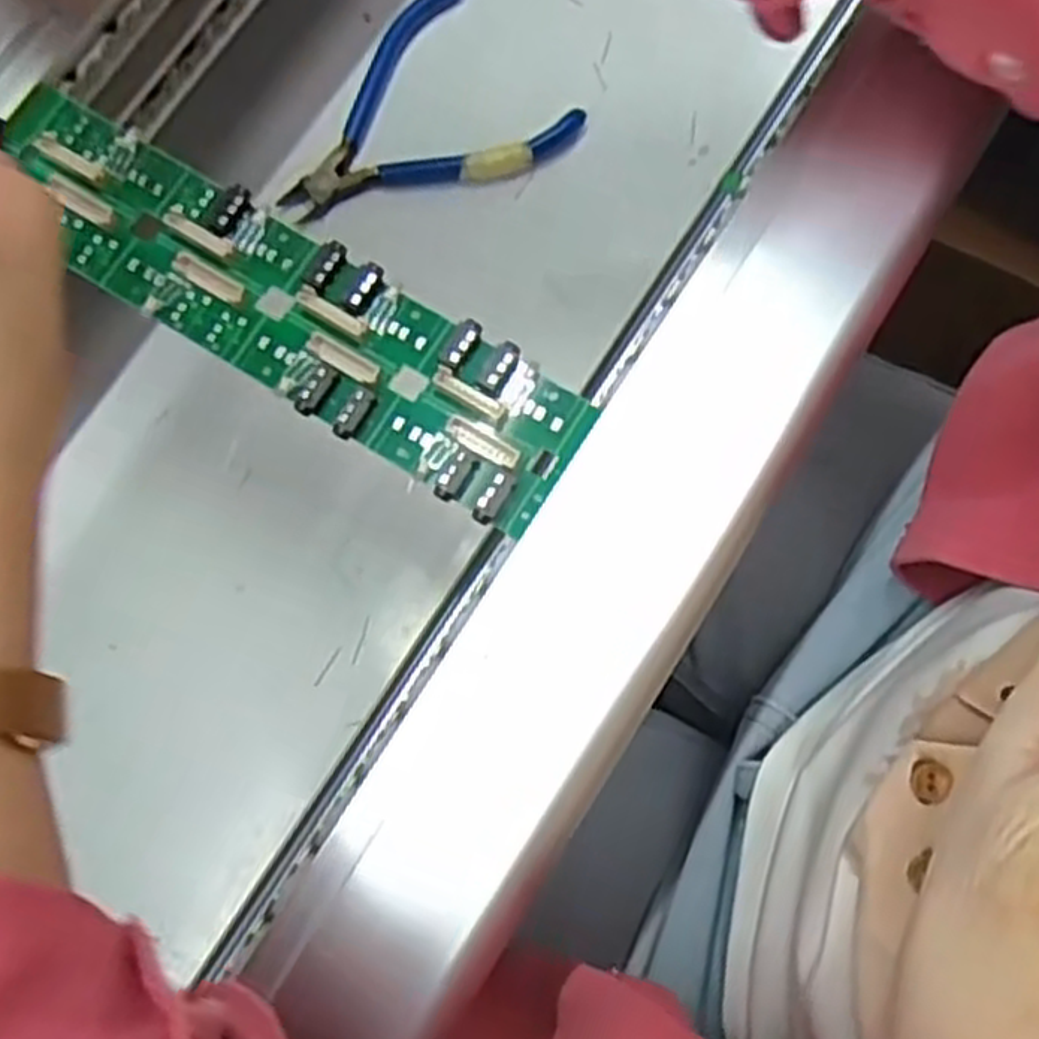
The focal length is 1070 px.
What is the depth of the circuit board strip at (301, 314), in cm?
28.5
